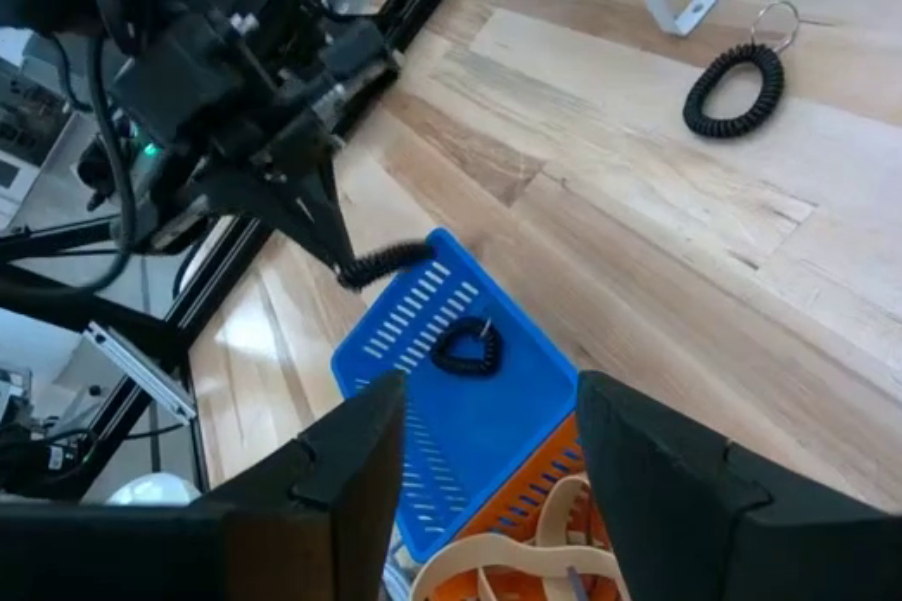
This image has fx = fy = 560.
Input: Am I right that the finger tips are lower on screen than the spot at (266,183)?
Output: Yes.
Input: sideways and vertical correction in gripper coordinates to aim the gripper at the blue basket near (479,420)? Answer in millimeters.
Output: 12 mm to the right and 128 mm down.
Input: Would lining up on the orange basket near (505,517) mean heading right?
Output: Yes.
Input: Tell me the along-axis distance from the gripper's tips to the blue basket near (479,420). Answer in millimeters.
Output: 188 mm.
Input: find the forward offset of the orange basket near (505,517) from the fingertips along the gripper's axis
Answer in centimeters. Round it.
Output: 10 cm.
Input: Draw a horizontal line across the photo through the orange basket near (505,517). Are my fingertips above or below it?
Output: Above.
